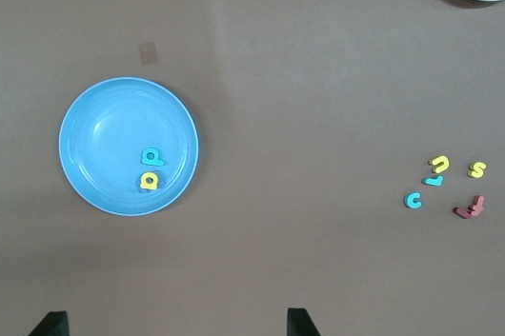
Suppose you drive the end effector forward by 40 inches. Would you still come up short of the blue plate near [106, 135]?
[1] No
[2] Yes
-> 1
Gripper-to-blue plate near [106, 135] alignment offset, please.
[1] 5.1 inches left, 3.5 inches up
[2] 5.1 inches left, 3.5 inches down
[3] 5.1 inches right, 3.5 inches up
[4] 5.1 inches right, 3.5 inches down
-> 1
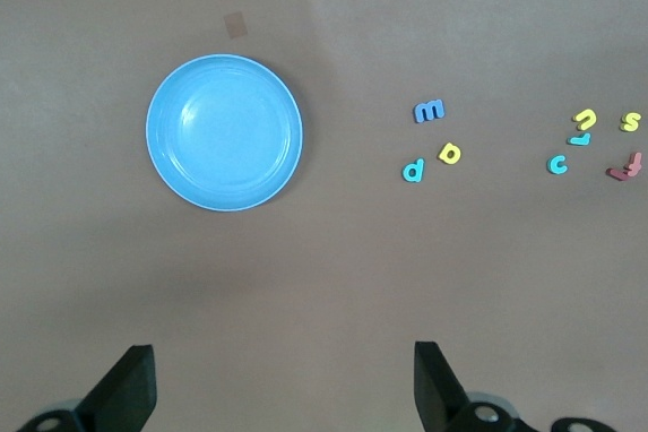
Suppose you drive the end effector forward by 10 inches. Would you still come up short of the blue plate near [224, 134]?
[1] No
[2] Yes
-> 2
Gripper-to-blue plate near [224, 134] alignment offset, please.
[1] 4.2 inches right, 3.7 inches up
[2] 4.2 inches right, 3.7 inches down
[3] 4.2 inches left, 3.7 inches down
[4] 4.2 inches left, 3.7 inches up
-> 4
